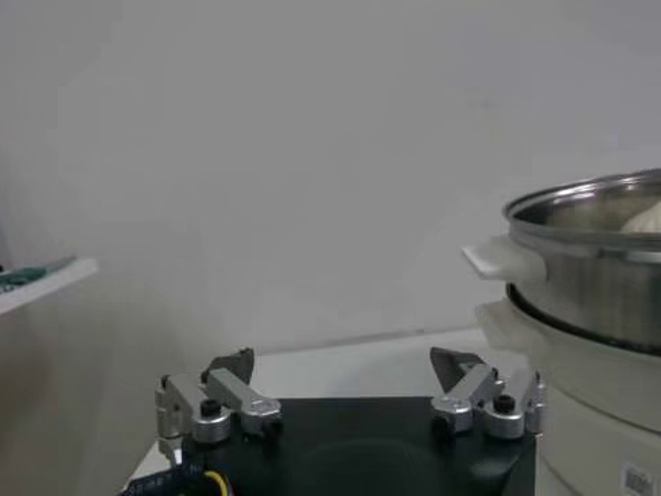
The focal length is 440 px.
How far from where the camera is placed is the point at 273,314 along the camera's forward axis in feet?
2.349

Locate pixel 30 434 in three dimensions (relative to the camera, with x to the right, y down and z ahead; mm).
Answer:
(-565, 350, 806)

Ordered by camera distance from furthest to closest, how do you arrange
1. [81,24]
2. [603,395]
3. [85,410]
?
1. [85,410]
2. [81,24]
3. [603,395]

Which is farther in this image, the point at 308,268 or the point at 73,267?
the point at 308,268

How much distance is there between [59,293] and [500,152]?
742 millimetres

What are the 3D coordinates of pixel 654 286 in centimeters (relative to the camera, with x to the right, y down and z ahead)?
(18.4, 2.2, 25.3)

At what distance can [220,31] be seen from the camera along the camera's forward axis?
62.9cm

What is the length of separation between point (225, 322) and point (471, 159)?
459 millimetres

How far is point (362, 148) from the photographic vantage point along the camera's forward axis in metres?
0.648

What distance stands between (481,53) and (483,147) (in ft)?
0.413

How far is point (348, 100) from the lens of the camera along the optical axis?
0.635m

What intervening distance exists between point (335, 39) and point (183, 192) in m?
0.318

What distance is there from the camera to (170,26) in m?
0.633

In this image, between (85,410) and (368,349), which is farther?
(85,410)

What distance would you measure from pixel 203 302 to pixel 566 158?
0.588m

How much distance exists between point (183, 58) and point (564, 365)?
61.7 cm

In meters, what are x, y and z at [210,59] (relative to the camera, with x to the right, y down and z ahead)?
(-0.174, -0.272, 0.638)

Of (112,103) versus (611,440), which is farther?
(112,103)

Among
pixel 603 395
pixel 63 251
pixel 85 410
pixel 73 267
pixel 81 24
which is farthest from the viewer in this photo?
pixel 85 410

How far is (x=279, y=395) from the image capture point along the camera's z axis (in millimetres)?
577

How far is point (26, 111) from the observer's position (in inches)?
26.66

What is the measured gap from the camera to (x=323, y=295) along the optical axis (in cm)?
70.2

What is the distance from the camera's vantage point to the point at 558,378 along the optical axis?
333 millimetres
